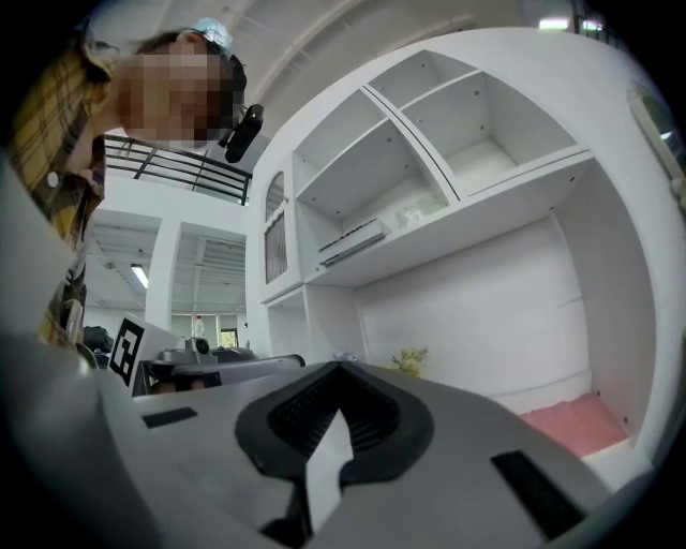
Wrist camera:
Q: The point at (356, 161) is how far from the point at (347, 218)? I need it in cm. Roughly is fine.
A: It's about 28 cm.
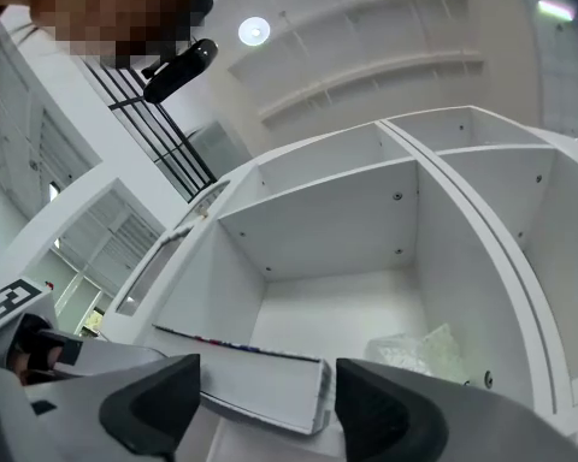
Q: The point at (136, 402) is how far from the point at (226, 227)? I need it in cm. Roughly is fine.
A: It's about 39 cm.
